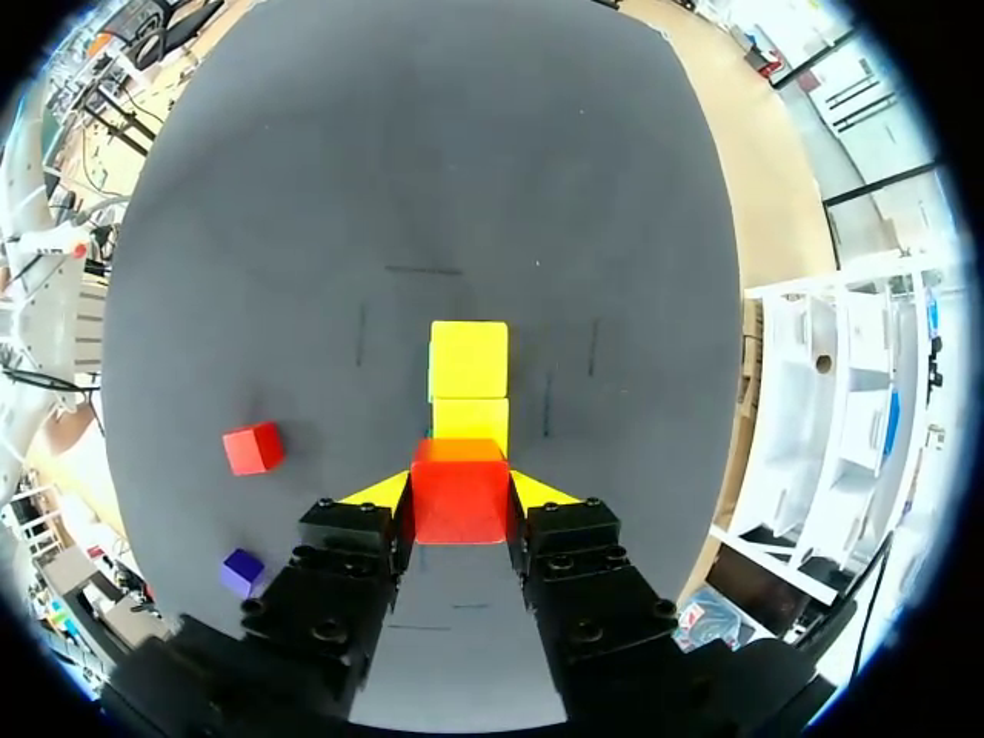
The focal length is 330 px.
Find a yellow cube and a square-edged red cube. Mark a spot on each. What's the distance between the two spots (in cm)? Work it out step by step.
Yellow cube: pixel (469, 349), depth ≈ 12.7 cm
Square-edged red cube: pixel (254, 449), depth ≈ 17.1 cm
Difference in the image plane ≈ 15.4 cm
Depth difference = 17.1 - 12.7 = 4.4 cm
Distance = √(difference in the image plane² + depth difference²) = √(15.4² + 4.4²) = 16.0 cm
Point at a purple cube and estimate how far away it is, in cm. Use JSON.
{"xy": [240, 569], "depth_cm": 17.4}
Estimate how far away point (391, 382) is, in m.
0.209
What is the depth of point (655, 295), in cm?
22.6
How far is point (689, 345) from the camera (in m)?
0.230
